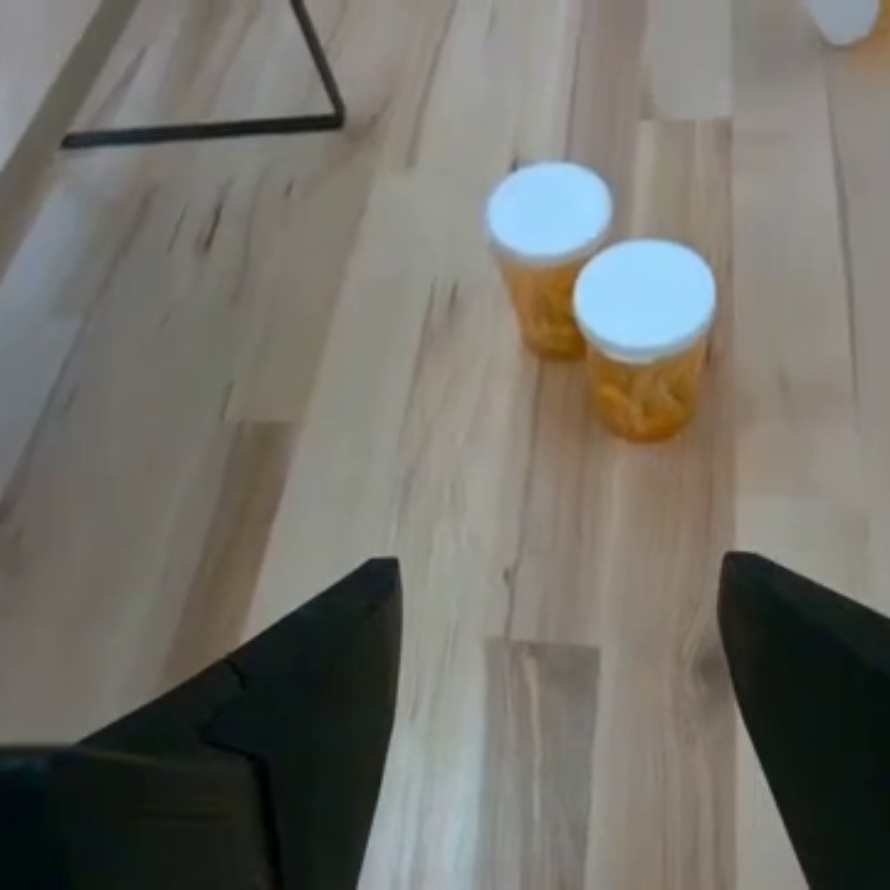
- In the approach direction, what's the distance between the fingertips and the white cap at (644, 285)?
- 16.7 centimeters
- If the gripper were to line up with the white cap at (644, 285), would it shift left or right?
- right
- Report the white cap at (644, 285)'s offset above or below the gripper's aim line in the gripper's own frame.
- 1.8 centimeters up
